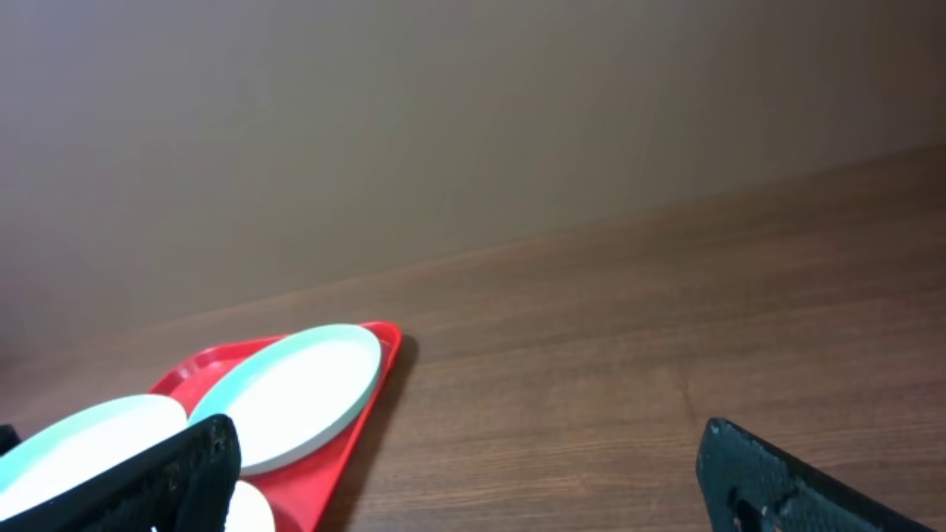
How far should the end effector advance along its axis to be level with the white plate at [293, 393]? Tell me briefly. 289mm more.
Estimate the gripper-frame move that brings the fingertips to the red tray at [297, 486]. Answer in a sentence. The red tray is 126mm to the left, 221mm down and 176mm forward.
In which direction and by how much should the end effector translate sideways to align with the white plate at [293, 393]? Tell me briefly. Close to 168mm to the left.
